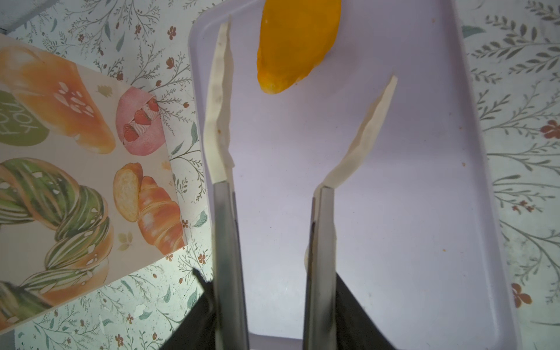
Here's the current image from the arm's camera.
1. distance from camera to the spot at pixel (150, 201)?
9.3 in.
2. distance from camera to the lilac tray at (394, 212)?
7.3 in.
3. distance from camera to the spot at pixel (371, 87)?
7.5 in.
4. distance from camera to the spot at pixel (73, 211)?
6.3 in.
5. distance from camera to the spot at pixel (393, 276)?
7.3 in.
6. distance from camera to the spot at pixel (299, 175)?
8.5 in.
